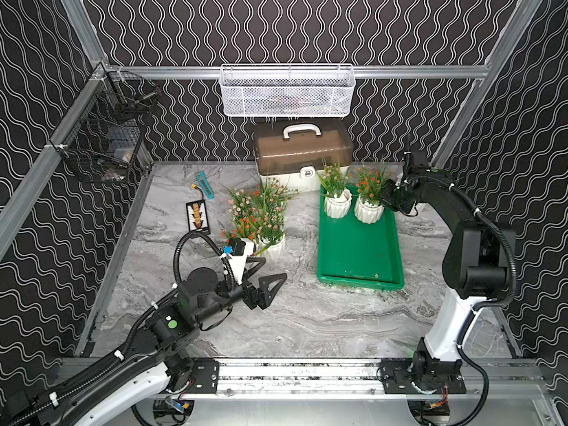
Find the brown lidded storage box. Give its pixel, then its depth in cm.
(293, 151), 96.8 cm
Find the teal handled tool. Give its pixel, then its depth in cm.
(209, 190), 112.9 cm
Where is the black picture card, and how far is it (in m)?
(199, 225), 1.022 m
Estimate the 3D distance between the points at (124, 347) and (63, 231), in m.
0.43
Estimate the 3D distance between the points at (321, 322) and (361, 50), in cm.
81.0
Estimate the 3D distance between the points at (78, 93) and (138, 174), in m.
0.43
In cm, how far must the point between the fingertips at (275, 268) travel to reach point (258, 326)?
22.8
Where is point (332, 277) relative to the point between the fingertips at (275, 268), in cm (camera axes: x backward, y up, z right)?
-14.9, -6.3, 16.1
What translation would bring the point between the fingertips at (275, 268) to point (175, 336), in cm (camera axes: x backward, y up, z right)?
16.4, -8.3, -18.1
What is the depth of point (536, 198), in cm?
77.3
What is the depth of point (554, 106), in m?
0.73
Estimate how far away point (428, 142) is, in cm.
119.2
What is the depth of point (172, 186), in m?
1.15
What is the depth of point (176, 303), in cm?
61.4
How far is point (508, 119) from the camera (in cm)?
88.4
